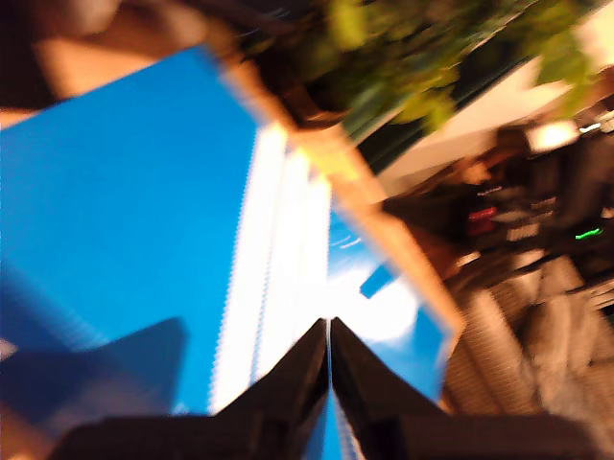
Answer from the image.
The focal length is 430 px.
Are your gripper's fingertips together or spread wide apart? Together, or very nearly so
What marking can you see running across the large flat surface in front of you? Broad white stripes run across it.
Depth check: which is nearer the camera, the spot at (102,123) or the spot at (332,219)? the spot at (102,123)
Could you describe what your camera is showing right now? A blurry, tilted view shows a blue and white surface with a wood-coloured edge, dark gripper fingers in front of it, and green leaves and dim clutter in the background.
